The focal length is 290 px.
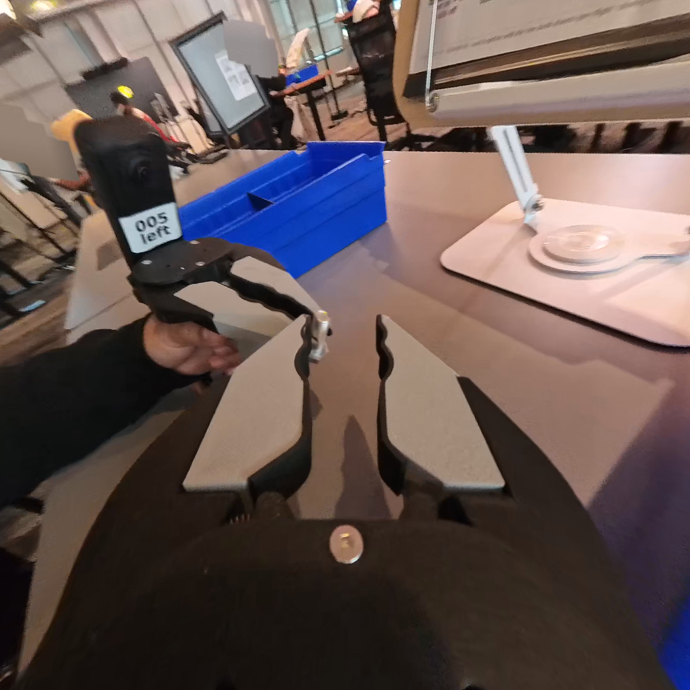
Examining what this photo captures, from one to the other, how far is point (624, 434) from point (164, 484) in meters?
0.233

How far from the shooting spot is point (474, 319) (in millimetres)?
265

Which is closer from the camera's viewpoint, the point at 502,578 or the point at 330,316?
the point at 502,578

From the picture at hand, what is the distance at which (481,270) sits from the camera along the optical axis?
0.991 ft

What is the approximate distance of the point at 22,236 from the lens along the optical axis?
4634 millimetres

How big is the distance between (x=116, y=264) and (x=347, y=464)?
803 mm

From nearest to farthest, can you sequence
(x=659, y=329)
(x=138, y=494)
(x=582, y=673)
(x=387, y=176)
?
(x=582, y=673)
(x=138, y=494)
(x=659, y=329)
(x=387, y=176)

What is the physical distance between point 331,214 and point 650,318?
33.0cm

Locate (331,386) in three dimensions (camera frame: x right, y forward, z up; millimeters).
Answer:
(-12, 262, -37)

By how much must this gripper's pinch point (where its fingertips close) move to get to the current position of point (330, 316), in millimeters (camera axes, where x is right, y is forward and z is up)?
(-16, 178, 18)

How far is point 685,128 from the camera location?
177.8cm

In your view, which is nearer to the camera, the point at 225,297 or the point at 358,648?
the point at 358,648

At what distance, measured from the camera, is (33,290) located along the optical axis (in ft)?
11.967

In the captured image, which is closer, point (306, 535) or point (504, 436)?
point (306, 535)

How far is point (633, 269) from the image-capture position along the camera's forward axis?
246 millimetres

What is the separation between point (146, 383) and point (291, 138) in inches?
192.87

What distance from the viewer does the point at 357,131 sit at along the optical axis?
4269mm

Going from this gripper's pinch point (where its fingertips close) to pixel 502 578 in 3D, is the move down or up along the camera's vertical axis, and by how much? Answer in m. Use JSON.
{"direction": "down", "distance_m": 0.052}

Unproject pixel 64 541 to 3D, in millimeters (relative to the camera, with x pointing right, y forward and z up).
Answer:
(-226, 234, -159)

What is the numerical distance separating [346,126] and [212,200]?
17.705 ft

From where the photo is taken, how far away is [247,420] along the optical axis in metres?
0.077

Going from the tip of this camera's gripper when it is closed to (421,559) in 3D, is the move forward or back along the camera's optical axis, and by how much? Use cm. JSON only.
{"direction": "back", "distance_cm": 10.5}

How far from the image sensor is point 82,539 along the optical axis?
0.231m

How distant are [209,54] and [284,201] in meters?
1.289

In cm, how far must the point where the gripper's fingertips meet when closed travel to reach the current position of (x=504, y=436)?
9.6

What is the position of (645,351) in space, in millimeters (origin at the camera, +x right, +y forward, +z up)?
(209, 201, -5)

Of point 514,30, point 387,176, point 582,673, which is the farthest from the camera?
point 387,176
